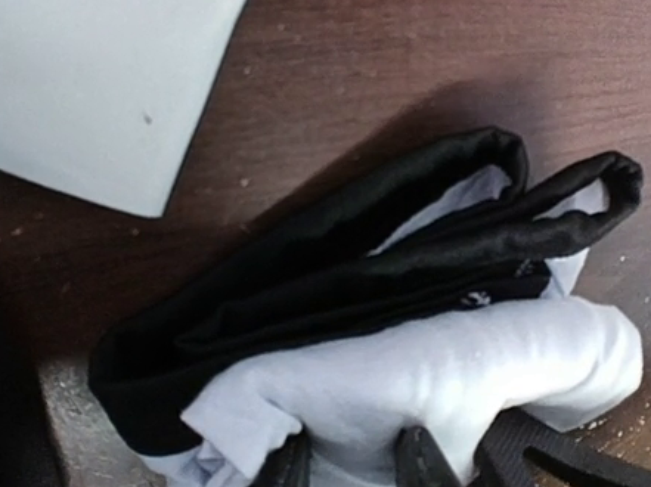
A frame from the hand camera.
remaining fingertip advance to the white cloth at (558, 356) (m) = 0.009
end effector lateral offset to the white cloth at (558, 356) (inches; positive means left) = -1.7
